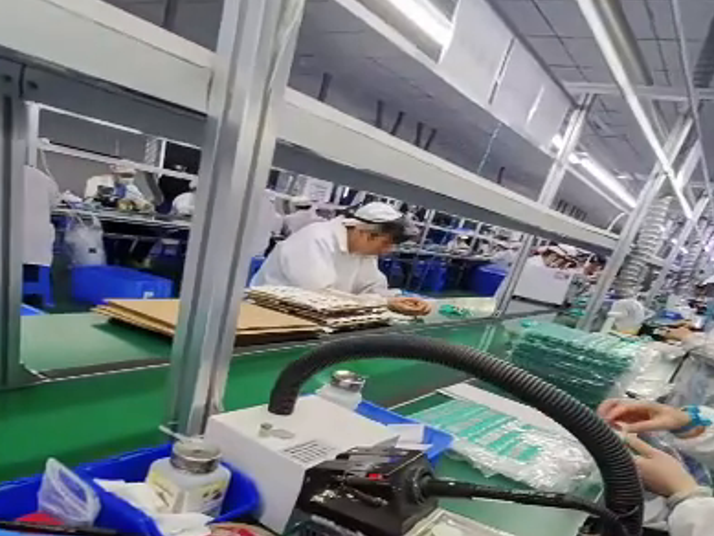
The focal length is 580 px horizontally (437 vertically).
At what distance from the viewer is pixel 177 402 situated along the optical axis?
0.531m

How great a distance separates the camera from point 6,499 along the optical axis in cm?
38.7

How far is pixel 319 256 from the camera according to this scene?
1.972 meters

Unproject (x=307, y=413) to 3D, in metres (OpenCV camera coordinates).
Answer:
(-0.052, 0.203, 0.575)

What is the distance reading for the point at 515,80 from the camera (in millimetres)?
1792

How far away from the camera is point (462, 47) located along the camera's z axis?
149.7cm

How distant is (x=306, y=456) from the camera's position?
47.9 cm

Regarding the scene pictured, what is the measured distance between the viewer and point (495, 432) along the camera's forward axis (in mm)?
803

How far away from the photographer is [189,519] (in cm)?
40.0

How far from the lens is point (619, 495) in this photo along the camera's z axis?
0.401 m
